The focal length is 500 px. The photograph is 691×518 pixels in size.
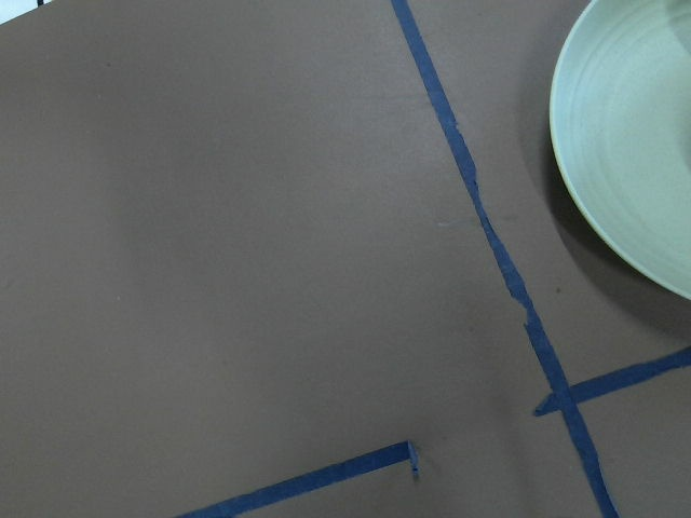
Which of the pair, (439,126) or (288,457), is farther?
(439,126)

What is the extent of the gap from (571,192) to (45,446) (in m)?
0.363

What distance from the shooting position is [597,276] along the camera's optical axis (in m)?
0.290

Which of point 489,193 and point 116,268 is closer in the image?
point 489,193

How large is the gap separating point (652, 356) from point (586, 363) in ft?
0.115

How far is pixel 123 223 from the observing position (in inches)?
13.77

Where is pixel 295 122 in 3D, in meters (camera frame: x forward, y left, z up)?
(0.342, 0.035, 0.092)

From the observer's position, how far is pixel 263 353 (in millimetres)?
316

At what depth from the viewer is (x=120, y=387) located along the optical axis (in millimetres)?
328

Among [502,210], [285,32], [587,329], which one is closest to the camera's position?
[587,329]

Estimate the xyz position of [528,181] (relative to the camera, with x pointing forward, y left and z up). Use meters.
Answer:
(0.307, -0.112, 0.046)

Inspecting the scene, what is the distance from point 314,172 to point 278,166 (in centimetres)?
2.6

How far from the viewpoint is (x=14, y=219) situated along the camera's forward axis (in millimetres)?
366

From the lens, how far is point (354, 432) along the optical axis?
11.69 inches

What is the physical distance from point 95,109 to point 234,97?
4.32 inches

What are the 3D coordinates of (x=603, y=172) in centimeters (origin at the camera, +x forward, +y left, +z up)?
(29.2, -15.0, 5.0)

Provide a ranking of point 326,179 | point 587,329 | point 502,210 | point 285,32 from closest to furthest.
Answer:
point 587,329 → point 502,210 → point 326,179 → point 285,32

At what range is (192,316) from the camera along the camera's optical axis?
32.9 cm

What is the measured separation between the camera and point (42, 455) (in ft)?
1.079

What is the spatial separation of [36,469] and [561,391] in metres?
0.336

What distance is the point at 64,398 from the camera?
1.094 ft

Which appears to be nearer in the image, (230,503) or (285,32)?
(230,503)

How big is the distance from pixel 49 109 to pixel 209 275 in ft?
0.627
